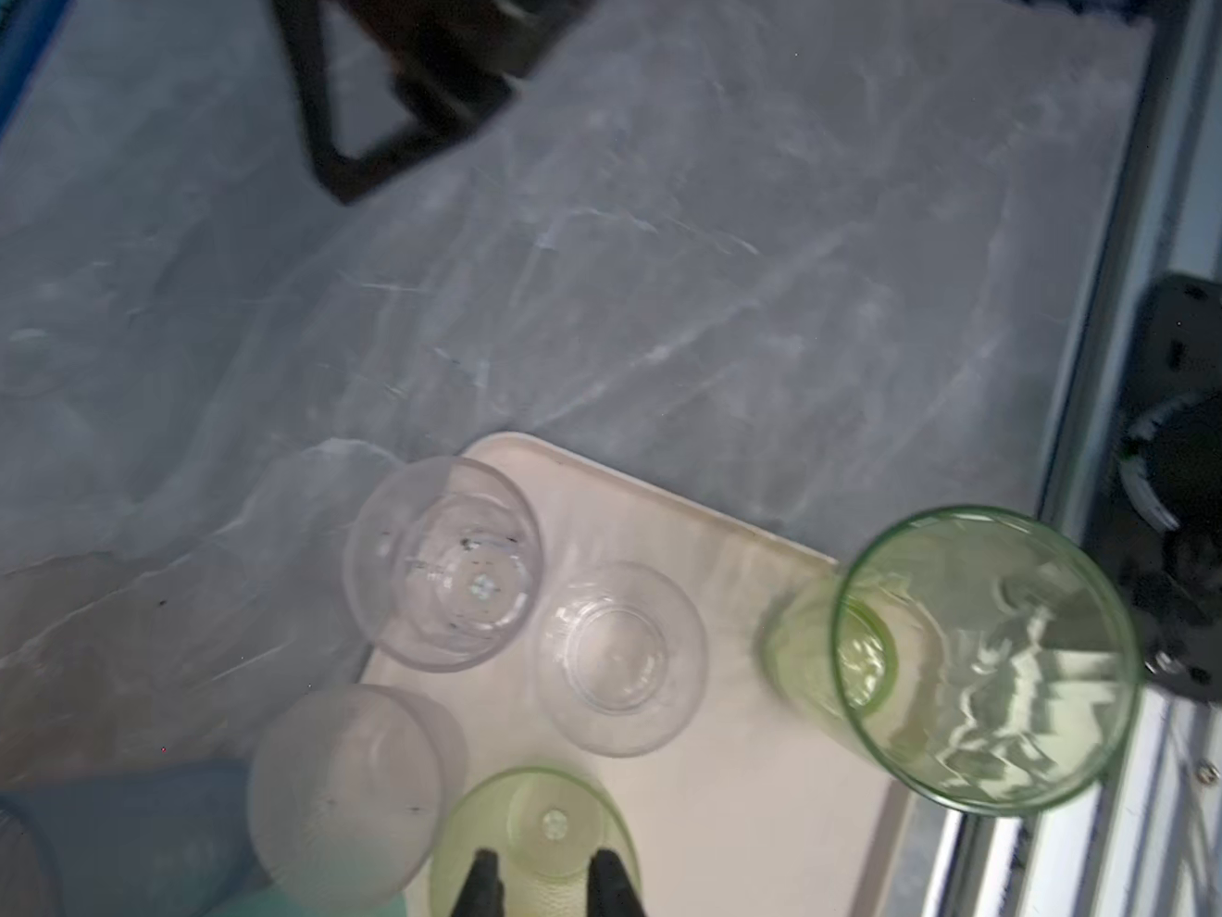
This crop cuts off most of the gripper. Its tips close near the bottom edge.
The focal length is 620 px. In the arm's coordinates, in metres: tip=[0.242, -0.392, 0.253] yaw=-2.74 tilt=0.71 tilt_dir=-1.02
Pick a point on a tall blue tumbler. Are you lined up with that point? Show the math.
Tall blue tumbler: at (21, 892)
Spot straight below the gripper: (598, 752)
Gap right in the picture ~ -0.187 m
Gap up in the picture ~ -0.033 m
Picture right, in the arm's axes = (cos(yaw), sin(yaw)) = (cos(-2.74), sin(-2.74)) = (-0.920, -0.391)
Picture up, in the arm's axes = (-sin(yaw), cos(yaw)) = (0.391, -0.920)
Move = gap right * picture right + gap up * picture up = -0.187 * (-0.920, -0.391) + (-0.033) * (0.391, -0.920) = (0.159, 0.103) m
Target = tip + move = (0.242, -0.392) + (0.159, 0.103) = (0.401, -0.289) m
Distance to move = sqrt(0.159**2 + 0.103**2) = 0.189 m
Lined up (within 0.02 m)? 0.189 >= 0.02, so no
